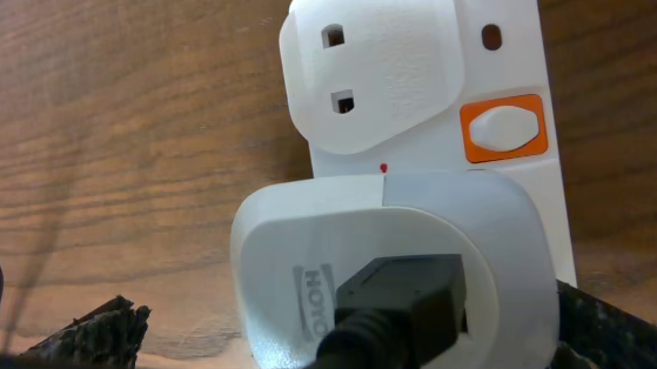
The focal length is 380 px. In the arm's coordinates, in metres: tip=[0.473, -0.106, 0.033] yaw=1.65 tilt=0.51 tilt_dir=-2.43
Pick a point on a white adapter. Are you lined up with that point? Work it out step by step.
White adapter: pixel (414, 62)
Spot straight below the gripper: (311, 320)
Gap right in the picture ≈ 0.023 m
Gap up in the picture ≈ 0.064 m
Picture right, in the arm's axes = (cos(yaw), sin(yaw)) = (cos(1.65), sin(1.65)) = (-0.079, 0.997)
Picture up, in the arm's axes = (-sin(yaw), cos(yaw)) = (-0.997, -0.079)
Move = gap right × picture right + gap up × picture up = 0.023 × (-0.079, 0.997) + 0.064 × (-0.997, -0.079) = (-0.066, 0.018) m
Target = tip + move = (0.473, -0.106) + (-0.066, 0.018) = (0.407, -0.088) m
Distance to move = √((-0.066)² + 0.018²) = 0.068 m
Lined up (within 0.02 m)? 0.068 ≥ 0.02, so no
